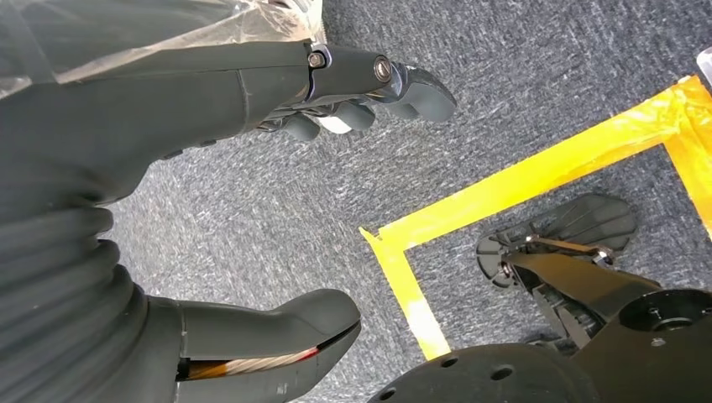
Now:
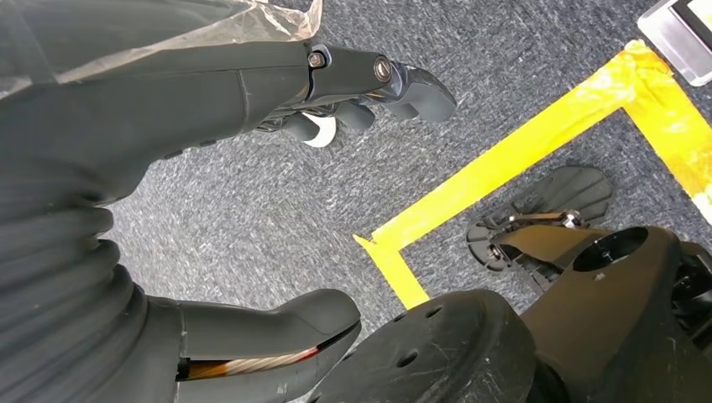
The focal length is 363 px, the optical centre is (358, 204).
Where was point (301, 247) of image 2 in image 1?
[303, 231]
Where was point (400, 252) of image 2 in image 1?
[405, 252]
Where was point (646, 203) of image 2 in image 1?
[667, 244]
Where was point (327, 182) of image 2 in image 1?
[340, 170]
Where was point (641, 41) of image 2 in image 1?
[696, 78]
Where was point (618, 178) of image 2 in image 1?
[644, 214]
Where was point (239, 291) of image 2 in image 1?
[233, 265]
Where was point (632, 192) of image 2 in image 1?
[655, 231]
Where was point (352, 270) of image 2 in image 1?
[352, 262]
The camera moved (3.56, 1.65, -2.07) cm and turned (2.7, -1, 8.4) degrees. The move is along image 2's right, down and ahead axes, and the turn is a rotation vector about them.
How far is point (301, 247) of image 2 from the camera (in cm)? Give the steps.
In image 1: (303, 231)
Lens distortion: small
Without the rotation = (303, 231) rotated by (-2.7, 1, -8.4) degrees = (315, 255)
Parallax in x = 315 - 301 = 14 px
Pixels from centre = 315 - 358 = -43 px
Depth = (focal length · move right - pixels from centre · move ahead) / parallax = (363 · 3.56 - (-43) · (-2.07)) / 14 = (1292.28 - 89.01) / 14 = 1203.27 / 14 = 85.9 cm
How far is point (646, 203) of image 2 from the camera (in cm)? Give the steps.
In image 1: (667, 244)
Lens distortion: small
Without the rotation = (667, 244) rotated by (-2.7, 1, -8.4) degrees = (683, 215)
Parallax in x = 683 - 646 = 37 px
Pixels from centre = 683 - 358 = 325 px
Depth = (focal length · move right - pixels from centre · move ahead) / parallax = (363 · 3.56 - 325 · (-2.07)) / 37 = (1292.28 - (-672.75)) / 37 = 1965.03 / 37 = 53.1 cm
